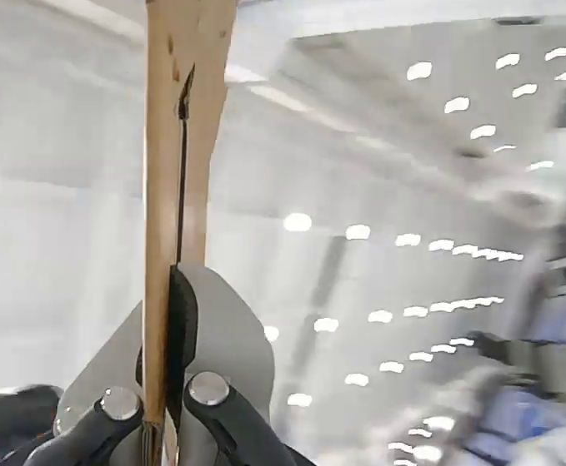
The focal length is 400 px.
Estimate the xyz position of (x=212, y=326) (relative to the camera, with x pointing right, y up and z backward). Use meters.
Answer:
(-0.018, -0.022, -0.095)

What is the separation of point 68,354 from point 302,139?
3506 mm

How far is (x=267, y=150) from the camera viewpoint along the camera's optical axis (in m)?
4.669

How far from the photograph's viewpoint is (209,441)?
0.249 ft

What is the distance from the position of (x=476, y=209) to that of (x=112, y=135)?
566.0 cm

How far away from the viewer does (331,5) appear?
4.044 meters

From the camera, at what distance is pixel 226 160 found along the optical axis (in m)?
4.308

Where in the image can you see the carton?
(186, 104)

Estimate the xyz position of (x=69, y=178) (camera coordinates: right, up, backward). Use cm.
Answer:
(-187.6, 51.0, -325.3)

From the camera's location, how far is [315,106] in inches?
191.77

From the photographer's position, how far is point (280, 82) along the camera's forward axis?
453.7cm

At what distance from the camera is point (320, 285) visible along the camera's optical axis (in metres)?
5.412

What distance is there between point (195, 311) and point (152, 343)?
13mm

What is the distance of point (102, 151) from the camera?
3.452 meters

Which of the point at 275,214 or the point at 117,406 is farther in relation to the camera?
the point at 275,214
